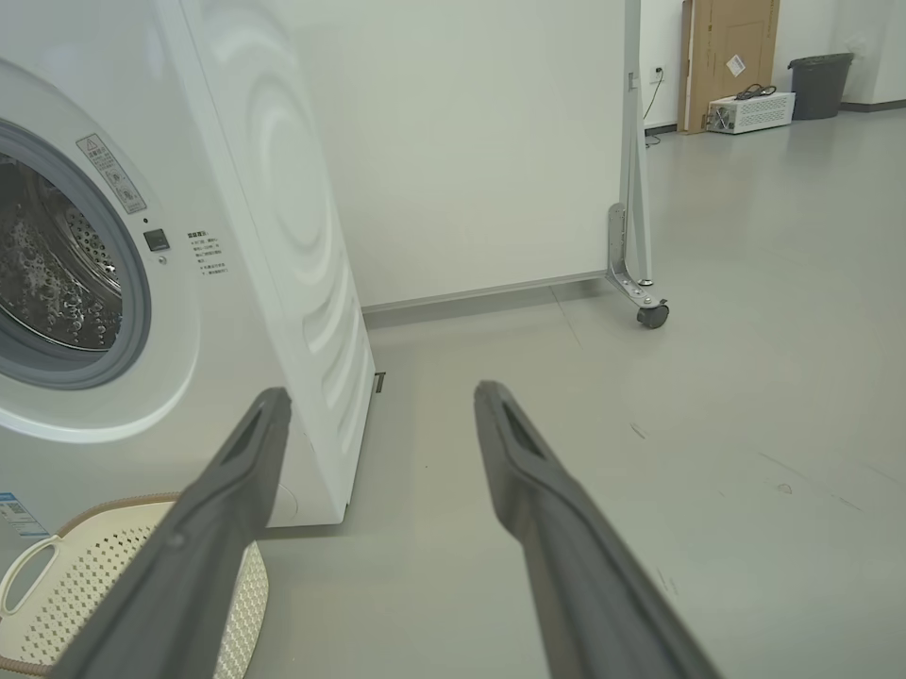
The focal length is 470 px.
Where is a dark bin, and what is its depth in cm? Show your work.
Position in the image: (819, 70)
Edge pixels: (791, 89), (844, 84)
Apparent size = √((844 - 791)² + (89 - 84)²) = 53 px
Real size ≈ 27.6 cm
Depth = focal length × real size / apparent size = 470 × 27.6 / 53 = 244.8 cm
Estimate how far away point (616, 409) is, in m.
0.762
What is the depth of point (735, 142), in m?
2.119
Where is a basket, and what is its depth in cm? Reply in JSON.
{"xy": [64, 576], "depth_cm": 57.5}
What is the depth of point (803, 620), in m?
0.439
